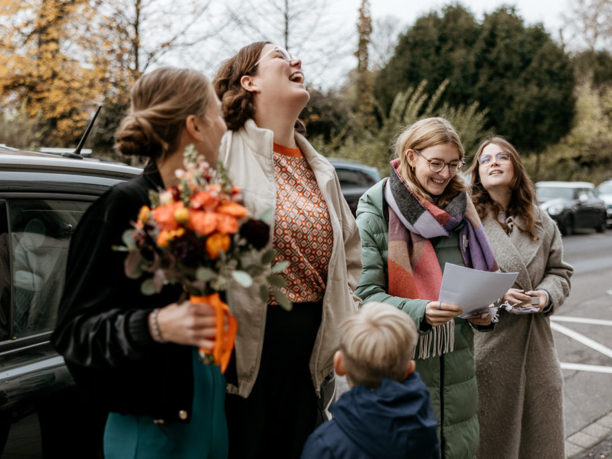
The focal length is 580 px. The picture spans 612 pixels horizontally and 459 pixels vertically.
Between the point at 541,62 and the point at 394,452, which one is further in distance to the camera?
the point at 541,62

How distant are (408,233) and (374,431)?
1.17 metres

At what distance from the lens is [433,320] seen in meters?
2.43

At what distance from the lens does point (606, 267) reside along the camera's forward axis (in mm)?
11737

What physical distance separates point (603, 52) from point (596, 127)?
27.0ft

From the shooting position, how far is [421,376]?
2600 millimetres

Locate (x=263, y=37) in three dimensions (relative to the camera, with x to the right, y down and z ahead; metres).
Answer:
(-0.95, -4.24, 12.90)

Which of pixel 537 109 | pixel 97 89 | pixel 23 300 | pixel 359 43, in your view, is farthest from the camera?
pixel 537 109

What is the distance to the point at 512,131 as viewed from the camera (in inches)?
860

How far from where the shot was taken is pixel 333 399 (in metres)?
2.40

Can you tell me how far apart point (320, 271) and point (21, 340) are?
1068 millimetres

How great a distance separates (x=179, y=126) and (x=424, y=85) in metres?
19.8

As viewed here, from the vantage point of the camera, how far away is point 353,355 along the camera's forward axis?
68.5 inches

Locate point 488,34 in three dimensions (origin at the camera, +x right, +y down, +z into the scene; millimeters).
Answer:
(6826, -7277, 21671)

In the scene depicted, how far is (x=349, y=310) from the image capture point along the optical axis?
2.17 meters

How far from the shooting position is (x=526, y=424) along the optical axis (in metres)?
3.11

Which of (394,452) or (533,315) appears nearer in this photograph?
(394,452)

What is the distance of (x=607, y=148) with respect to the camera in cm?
2991

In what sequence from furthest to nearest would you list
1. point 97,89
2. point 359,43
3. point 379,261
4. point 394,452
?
1. point 359,43
2. point 97,89
3. point 379,261
4. point 394,452

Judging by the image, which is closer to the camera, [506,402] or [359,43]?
[506,402]

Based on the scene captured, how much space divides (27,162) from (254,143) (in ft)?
2.72

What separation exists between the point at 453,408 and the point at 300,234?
3.89 feet

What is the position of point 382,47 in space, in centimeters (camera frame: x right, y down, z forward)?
(493, -1171, 3744)
